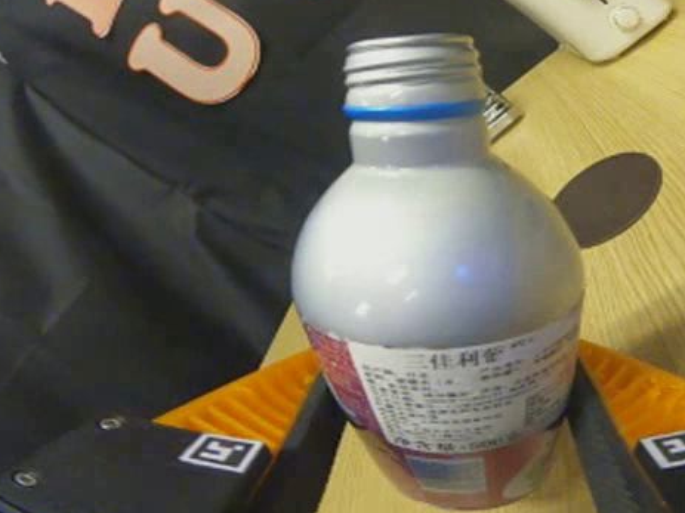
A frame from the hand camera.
> Checking: how far is pixel [432, 163] from my camera right now (cm)?
It's about 9 cm away.
> From where the camera stands, is pixel [76, 192] or the coaster at [608, 197] closer?
Closer: the coaster at [608, 197]
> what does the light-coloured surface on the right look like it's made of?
it looks like wood or a wood-grain laminate.
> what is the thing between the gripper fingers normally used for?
it's normally used for holding and pouring a liquid.
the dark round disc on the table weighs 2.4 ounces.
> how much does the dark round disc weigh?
2.4 ounces
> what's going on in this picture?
a gripper with orange and black fingers is around an open, silvery-white bottle with a printed label, with a light wood surface and dark fabric behind it.
> Tell me the distance from the viewpoint to the bottle at [438, 277]. I need it in cm.
8 cm.
